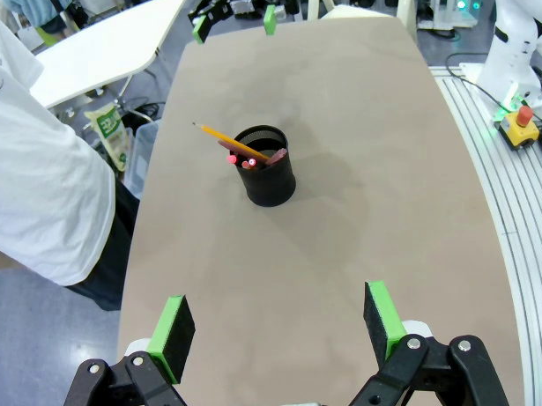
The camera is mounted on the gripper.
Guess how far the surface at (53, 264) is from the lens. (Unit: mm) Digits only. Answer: 582
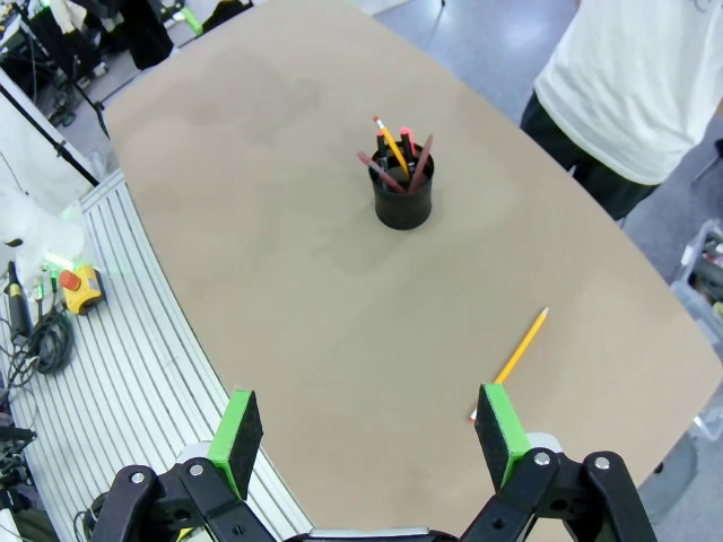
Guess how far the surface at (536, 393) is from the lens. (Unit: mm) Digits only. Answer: 486
